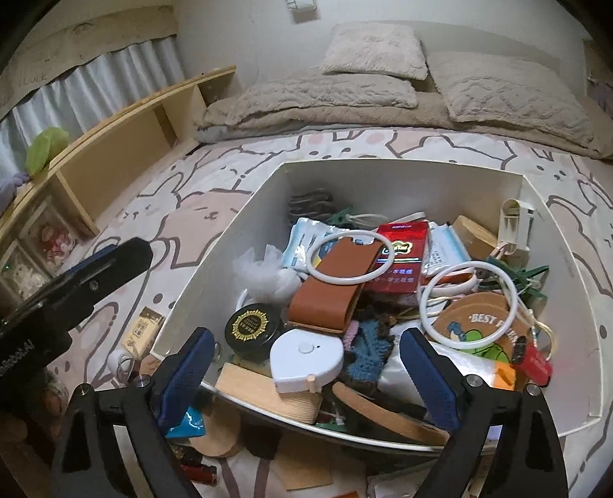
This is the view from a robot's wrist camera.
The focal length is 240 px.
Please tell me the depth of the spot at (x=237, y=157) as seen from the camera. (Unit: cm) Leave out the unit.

68.3

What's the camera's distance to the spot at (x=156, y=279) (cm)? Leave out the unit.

37.4

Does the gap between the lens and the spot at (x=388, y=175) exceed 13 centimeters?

Yep.

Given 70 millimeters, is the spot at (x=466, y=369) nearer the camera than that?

Nope.

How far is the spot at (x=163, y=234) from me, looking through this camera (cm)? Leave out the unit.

47.4

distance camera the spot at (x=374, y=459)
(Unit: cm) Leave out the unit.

13.0

